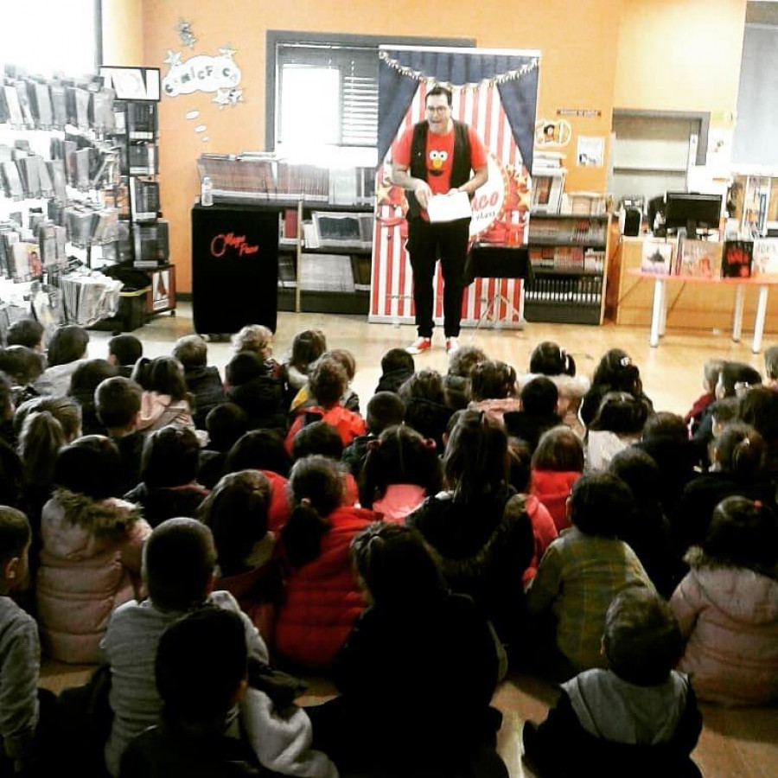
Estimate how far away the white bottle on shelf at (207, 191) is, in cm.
822.7
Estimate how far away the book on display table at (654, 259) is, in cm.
777.7
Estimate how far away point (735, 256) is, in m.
7.66
